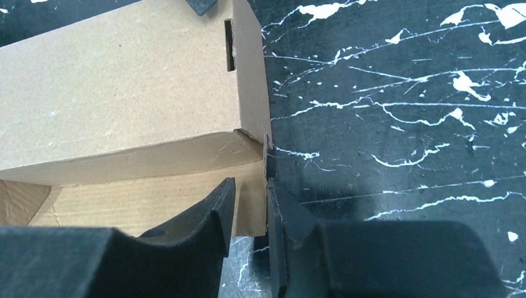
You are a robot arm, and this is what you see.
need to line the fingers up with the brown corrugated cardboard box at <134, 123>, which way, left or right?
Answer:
Left
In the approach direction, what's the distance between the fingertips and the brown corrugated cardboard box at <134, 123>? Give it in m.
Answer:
Approx. 0.019 m
